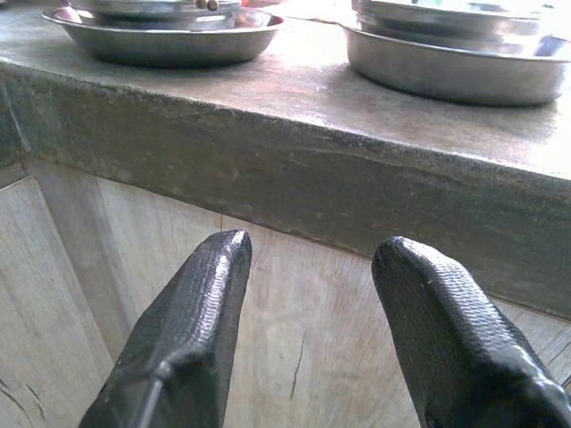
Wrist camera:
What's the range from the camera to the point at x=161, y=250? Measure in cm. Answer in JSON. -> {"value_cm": 34.6}
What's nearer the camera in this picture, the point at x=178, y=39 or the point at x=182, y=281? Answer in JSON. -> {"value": "point at x=182, y=281"}
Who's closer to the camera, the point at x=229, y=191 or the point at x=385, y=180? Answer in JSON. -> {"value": "point at x=385, y=180"}
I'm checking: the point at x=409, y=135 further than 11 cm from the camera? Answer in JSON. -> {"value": true}
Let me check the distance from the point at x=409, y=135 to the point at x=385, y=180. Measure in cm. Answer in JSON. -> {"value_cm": 2.7}
